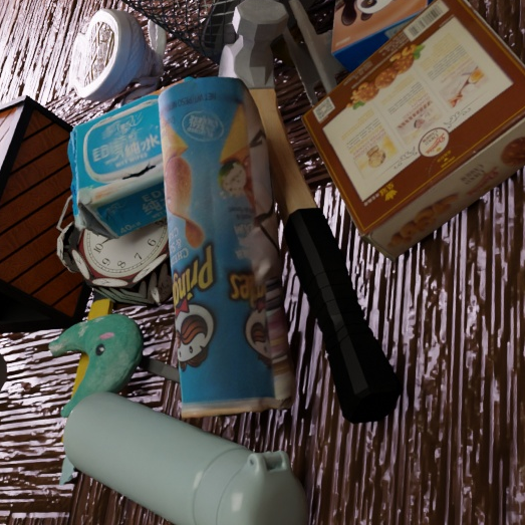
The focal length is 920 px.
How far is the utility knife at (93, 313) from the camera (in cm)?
79.8
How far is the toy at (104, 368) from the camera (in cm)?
76.4
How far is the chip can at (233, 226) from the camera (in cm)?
63.7
